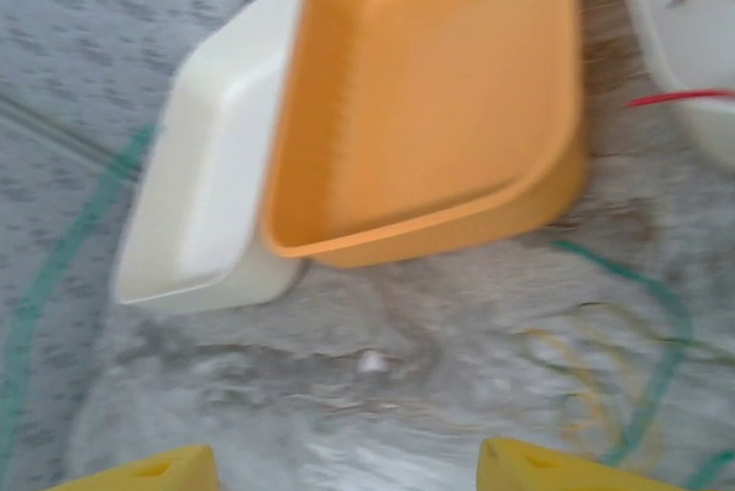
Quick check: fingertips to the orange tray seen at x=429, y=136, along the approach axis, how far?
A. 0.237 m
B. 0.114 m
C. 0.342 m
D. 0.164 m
C.
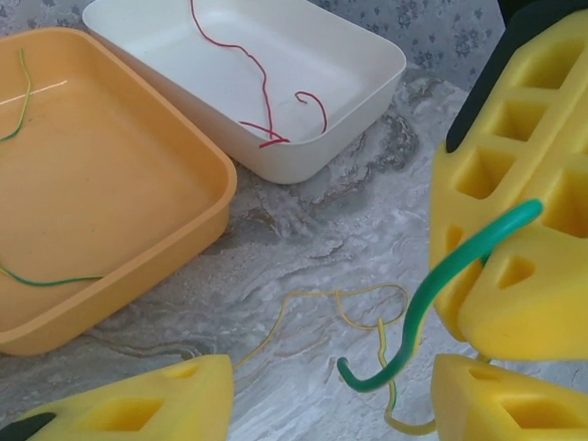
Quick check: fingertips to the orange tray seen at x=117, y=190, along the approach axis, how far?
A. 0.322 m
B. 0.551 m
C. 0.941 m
A.
